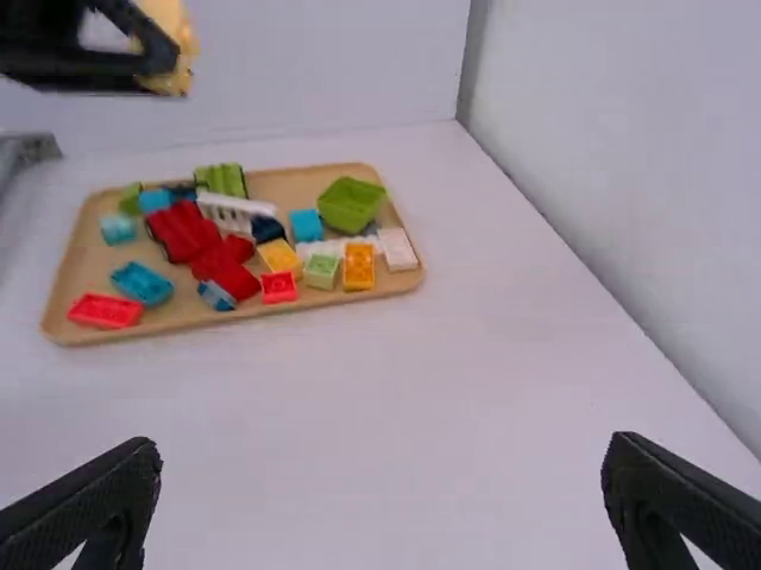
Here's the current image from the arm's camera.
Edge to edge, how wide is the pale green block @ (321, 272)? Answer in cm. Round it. 3 centimeters
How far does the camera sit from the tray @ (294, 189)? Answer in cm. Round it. 63 centimeters
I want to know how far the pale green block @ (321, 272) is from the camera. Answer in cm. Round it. 48 centimeters
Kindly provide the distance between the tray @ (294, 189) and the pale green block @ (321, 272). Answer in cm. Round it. 20 centimeters
